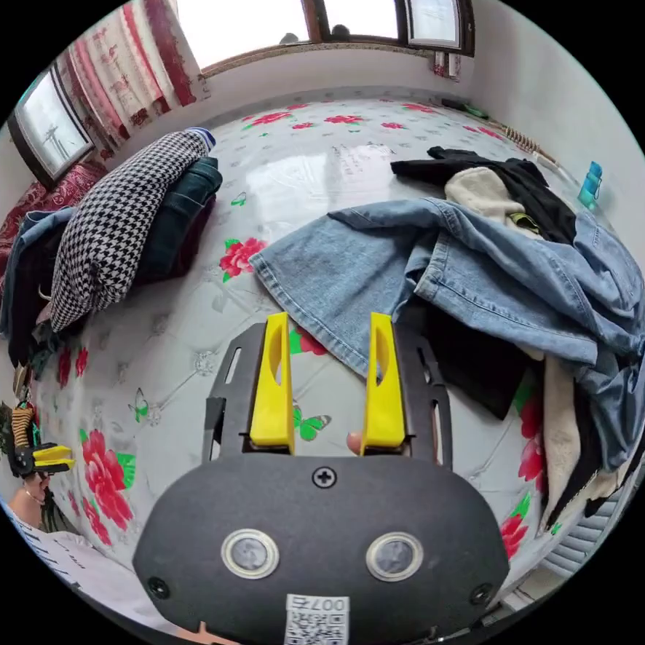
Does the flowered white bed sheet at <185, 341> sit beyond the 20 inches mark from the camera? (yes/no) Answer: No.
how far away is the surface at <342, 290> from the camera in this shot Answer: 9.2 inches.
How do the surface at <250, 225> and the surface at <194, 311> compare, which is closer to the camera? Answer: The surface at <194, 311>.
Depth estimate for the surface at <167, 292>, please. Answer: 11.2 inches.
Please report the distance between the lens and the surface at <250, 403>. Answer: 2.7 inches.
Please estimate how far the flowered white bed sheet at <185, 341> lies from the surface at <342, 290>. Answer: 8.7 inches.
